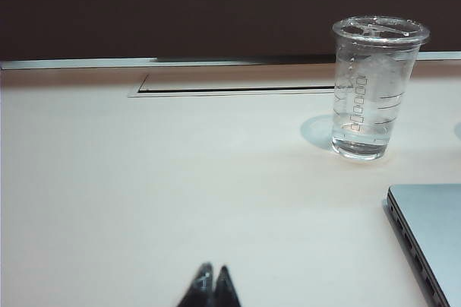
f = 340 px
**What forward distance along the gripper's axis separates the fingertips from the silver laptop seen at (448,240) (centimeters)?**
14.0 cm

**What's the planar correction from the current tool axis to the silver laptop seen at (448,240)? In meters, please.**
right by 0.166 m, then down by 0.123 m

